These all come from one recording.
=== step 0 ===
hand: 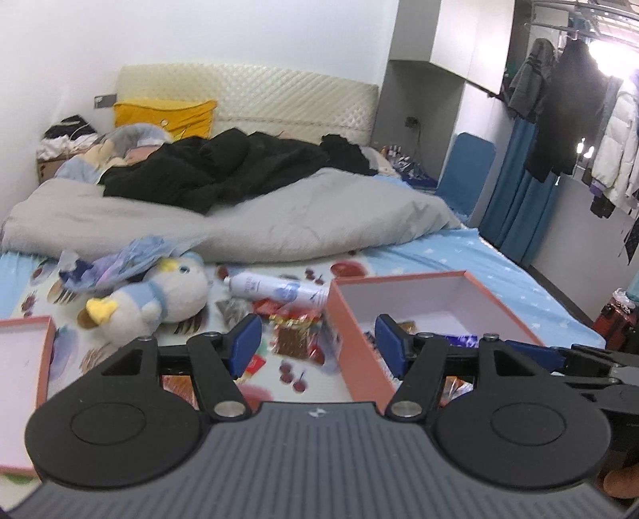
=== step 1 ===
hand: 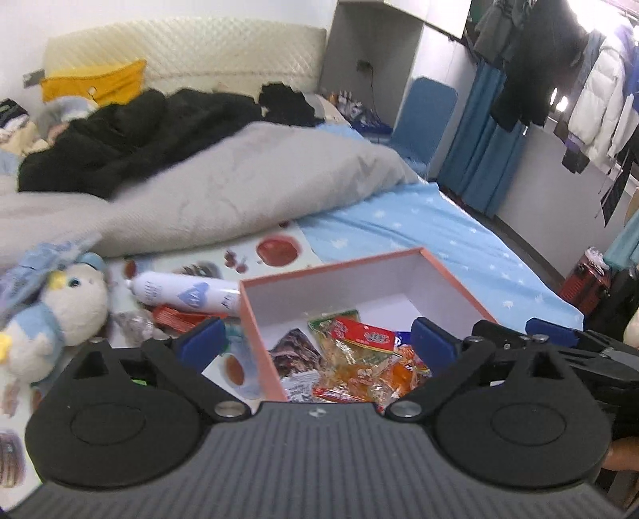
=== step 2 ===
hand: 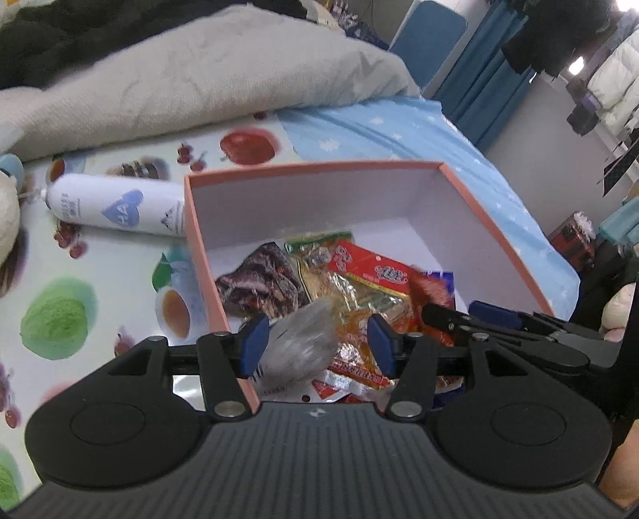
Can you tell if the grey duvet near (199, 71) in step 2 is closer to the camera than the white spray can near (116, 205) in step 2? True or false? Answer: false
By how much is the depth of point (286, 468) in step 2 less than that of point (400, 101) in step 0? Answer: 201.4 cm
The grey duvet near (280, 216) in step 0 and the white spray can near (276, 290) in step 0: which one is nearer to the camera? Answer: the white spray can
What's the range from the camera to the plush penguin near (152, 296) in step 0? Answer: about 43.7 cm
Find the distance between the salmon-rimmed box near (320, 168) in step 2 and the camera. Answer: about 29.2 cm
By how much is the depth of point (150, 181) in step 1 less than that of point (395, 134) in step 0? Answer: 159.9 cm
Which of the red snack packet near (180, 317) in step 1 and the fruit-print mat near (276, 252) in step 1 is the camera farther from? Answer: the fruit-print mat
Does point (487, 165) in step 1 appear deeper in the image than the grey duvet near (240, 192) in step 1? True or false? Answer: true
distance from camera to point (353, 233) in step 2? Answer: about 40.1 cm
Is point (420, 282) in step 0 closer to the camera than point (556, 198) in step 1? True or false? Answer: true
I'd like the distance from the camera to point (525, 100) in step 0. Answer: about 121.4 cm
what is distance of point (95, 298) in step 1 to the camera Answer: about 34.9 cm
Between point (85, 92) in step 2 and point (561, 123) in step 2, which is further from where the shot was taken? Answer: point (561, 123) in step 2
